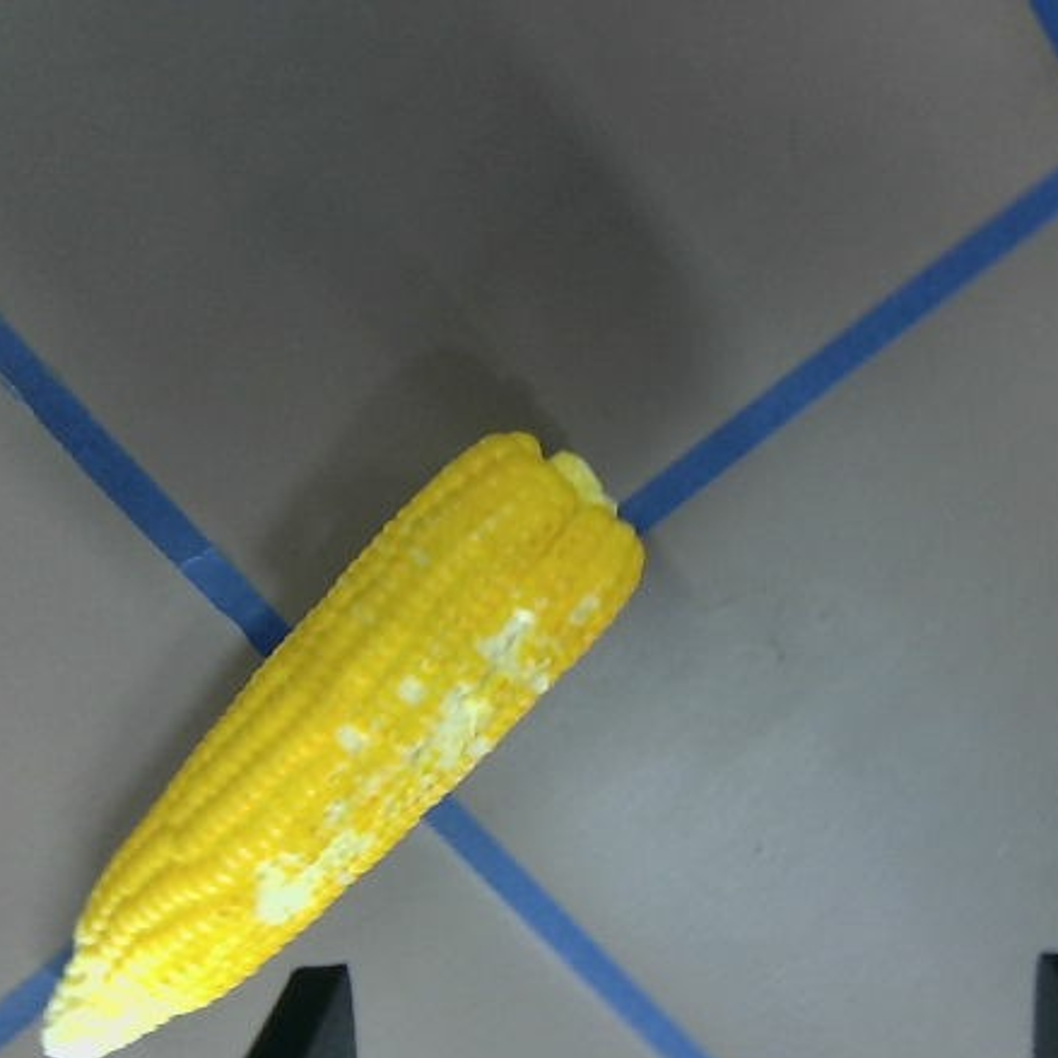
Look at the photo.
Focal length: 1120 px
the corn near (365,784) grasp width (millimetres)	48
the corn near (365,784) length estimate (millimetres)	183
distance between the corn near (365,784) and the desk near (982,603) (millimetres)	165
